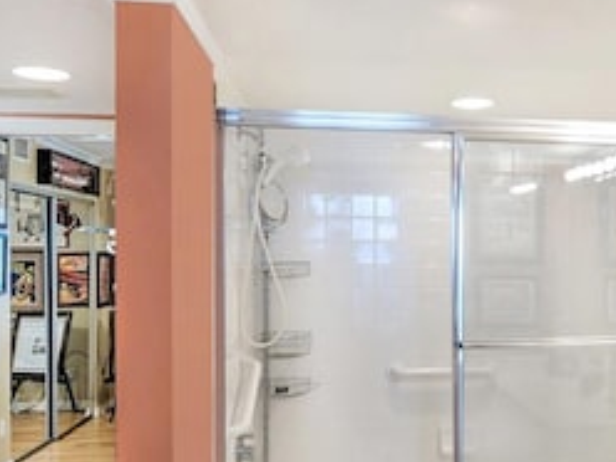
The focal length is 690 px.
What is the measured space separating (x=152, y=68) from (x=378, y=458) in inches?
92.6

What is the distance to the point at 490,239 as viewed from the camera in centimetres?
348

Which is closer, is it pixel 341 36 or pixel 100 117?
pixel 341 36

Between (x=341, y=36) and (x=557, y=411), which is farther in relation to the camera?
(x=557, y=411)

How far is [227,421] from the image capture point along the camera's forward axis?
8.68 ft

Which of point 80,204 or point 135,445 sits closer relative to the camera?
point 135,445

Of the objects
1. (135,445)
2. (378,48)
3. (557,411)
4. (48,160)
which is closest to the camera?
(135,445)

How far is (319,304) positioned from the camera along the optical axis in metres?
3.64

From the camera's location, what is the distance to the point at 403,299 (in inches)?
142

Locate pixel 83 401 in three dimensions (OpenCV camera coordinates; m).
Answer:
(-2.03, 1.65, 7.02)

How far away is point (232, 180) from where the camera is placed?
9.32 feet

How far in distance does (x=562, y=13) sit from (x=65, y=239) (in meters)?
5.65

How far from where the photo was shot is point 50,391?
6.33m

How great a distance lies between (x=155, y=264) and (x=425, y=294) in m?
1.97

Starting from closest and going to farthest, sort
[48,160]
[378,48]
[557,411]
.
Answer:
[378,48]
[557,411]
[48,160]

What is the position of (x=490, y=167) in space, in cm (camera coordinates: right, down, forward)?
(94, -32, 349)

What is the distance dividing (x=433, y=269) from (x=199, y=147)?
1696mm

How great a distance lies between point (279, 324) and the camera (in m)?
3.66

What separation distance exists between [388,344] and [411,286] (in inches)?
12.8

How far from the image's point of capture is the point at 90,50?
2585mm

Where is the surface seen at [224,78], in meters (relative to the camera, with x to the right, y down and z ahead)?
(-0.26, -0.53, 2.69)

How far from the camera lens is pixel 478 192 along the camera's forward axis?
11.5 ft

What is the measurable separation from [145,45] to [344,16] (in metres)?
0.53
